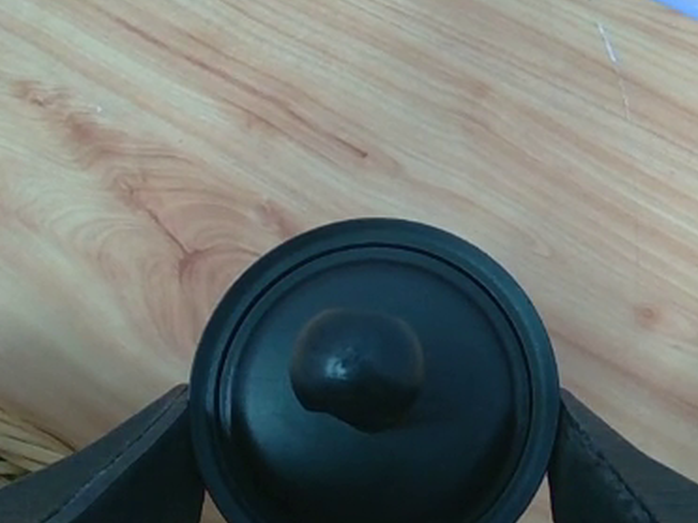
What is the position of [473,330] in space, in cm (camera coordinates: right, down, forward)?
(2.1, 1.2, 13.2)

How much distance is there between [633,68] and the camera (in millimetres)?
261

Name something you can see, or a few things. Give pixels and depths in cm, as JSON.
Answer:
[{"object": "black-capped bottle", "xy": [372, 358], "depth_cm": 9.9}]

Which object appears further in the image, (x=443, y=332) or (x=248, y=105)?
(x=248, y=105)

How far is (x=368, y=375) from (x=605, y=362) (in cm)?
15.8

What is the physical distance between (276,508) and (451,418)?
0.106 ft

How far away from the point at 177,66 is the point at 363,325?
0.666 ft

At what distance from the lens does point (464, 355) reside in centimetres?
13.0

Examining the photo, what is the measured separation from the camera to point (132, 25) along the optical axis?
286mm

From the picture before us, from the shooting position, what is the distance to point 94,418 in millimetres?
252

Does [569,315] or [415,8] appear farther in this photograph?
[415,8]

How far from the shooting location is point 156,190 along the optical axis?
0.884 ft

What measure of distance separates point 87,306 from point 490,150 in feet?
0.45

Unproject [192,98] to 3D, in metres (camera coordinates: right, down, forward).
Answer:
(-0.052, -0.054, 0.277)

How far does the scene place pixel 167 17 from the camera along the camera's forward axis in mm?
286

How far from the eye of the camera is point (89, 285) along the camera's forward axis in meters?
0.26

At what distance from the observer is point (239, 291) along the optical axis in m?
0.14

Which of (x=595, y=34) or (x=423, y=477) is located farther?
(x=595, y=34)
